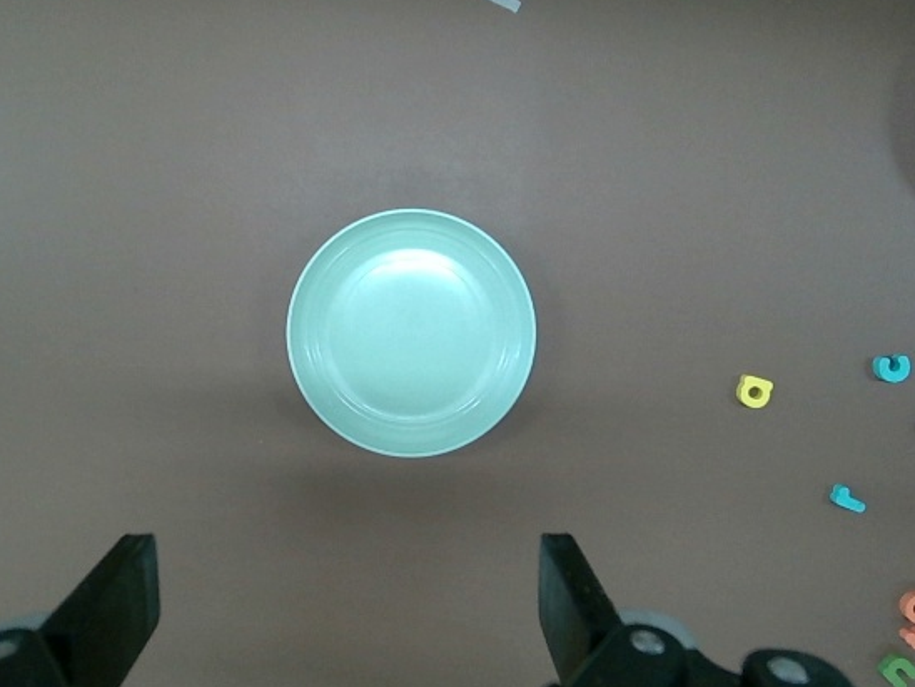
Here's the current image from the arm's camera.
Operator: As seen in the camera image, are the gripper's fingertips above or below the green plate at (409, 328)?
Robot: Below
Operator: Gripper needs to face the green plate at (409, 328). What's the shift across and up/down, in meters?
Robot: Right 0.025 meters, up 0.009 meters
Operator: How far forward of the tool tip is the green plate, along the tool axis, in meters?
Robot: ~0.372 meters
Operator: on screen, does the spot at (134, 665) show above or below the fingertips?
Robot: Below
